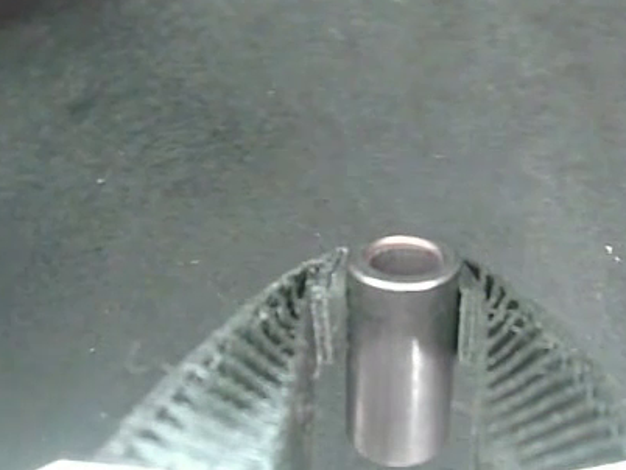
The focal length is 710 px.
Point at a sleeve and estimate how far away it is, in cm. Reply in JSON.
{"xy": [402, 354], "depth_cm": 11.9}
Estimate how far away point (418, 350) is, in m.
0.119
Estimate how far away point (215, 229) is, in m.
0.209
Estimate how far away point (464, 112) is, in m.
0.203
